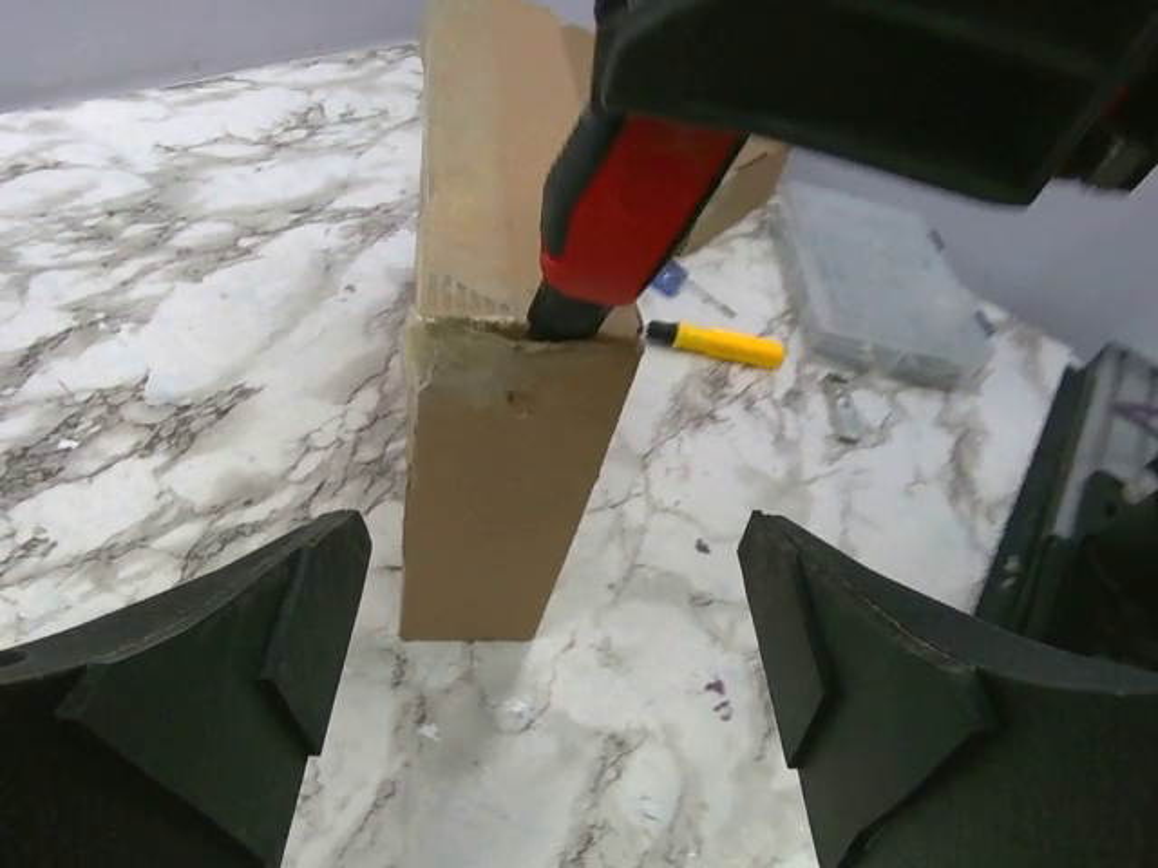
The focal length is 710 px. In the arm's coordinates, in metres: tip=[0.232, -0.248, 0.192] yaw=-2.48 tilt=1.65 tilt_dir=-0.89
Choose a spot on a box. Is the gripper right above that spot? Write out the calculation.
Box: pixel (512, 416)
Where the gripper would land: (472, 810)
Offset right in the image ≈ -0.009 m (measured in the arm's xy plane; from this camera angle, the point appears right of the landing spot)
Offset up in the image ≈ 0.062 m
Image right, in the arm's axes = (cos(yaw), sin(yaw)) = (cos(-2.48), sin(-2.48)) = (-0.789, -0.614)
Image up, in the arm's axes = (-sin(yaw), cos(yaw)) = (0.614, -0.789)
Move = offset right · image right + offset up · image up = -0.009 · (-0.789, -0.614) + 0.062 · (0.614, -0.789) = (0.045, -0.043) m
Target = tip + move = (0.232, -0.248) + (0.045, -0.043) = (0.277, -0.291) m
Length of the move = √(0.045² + (-0.043)²) = 0.062 m
Lined up (within 0.02 m)? 0.062 ≥ 0.02, so no
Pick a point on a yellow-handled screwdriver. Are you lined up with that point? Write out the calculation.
Yellow-handled screwdriver: pixel (726, 344)
Where the gripper would land: (472, 810)
Offset right in the image ≈ 0.141 m
Offset up in the image ≈ 0.305 m
Image right, in the arm's axes = (cos(yaw), sin(yaw)) = (cos(-2.48), sin(-2.48)) = (-0.789, -0.614)
Image up, in the arm's axes = (-sin(yaw), cos(yaw)) = (0.614, -0.789)
Move = offset right · image right + offset up · image up = 0.141 · (-0.789, -0.614) + 0.305 · (0.614, -0.789) = (0.076, -0.327) m
Target = tip + move = (0.232, -0.248) + (0.076, -0.327) = (0.308, -0.575) m
Length of the move = √(0.076² + (-0.327)²) = 0.336 m
Lined up (within 0.02 m)? 0.336 ≥ 0.02, so no
